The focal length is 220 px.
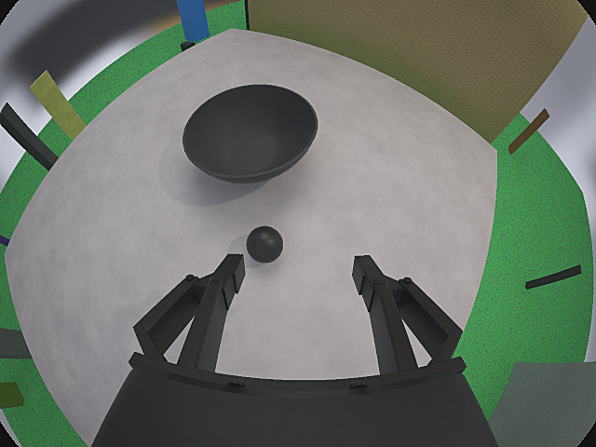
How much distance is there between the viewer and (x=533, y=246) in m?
1.272

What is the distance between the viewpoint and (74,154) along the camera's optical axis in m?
0.327

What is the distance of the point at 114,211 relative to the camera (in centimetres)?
27.9

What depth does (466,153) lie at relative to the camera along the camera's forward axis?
0.364 meters

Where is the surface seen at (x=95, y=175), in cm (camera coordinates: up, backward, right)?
(9.5, -30.4, -40.1)

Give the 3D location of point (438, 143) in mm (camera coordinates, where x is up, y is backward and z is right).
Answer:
(158, -363, 279)

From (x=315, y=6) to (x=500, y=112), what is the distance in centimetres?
60.9

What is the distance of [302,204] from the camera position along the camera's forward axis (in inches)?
11.69

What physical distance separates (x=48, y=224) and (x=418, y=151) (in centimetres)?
76.9

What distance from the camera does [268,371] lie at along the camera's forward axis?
0.713 ft

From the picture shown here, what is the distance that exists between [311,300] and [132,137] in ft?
1.463

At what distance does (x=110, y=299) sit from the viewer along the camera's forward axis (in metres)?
0.230

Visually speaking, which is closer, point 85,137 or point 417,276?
point 417,276

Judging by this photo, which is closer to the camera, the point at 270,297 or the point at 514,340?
the point at 270,297

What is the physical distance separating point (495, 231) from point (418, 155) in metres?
1.692

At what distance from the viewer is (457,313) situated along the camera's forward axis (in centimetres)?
24.7

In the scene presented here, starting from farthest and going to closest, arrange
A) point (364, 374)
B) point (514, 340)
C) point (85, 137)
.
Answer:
point (514, 340)
point (85, 137)
point (364, 374)
